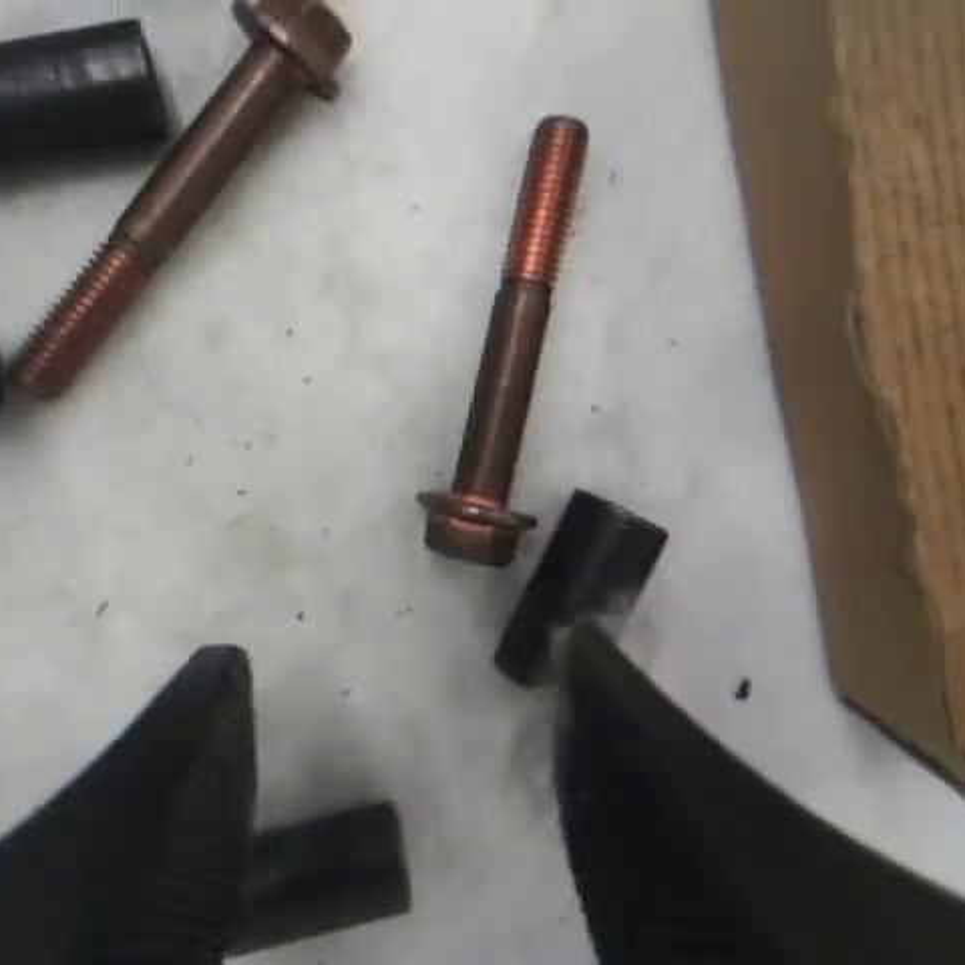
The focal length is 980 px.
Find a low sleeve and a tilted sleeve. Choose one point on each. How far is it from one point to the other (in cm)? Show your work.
Low sleeve: at (328, 877), depth ≈ 17.4 cm
Tilted sleeve: at (577, 584), depth ≈ 17.5 cm
Gap across the image ≈ 6.8 cm
Depth gap = 17.5 - 17.4 = 0.1 cm
Straight-line distance = √(gap across the image² + depth gap²) = √(6.8² + 0.1²) = 6.8 cm
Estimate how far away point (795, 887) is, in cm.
6.9
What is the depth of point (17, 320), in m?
0.165
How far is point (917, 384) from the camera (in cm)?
19.3
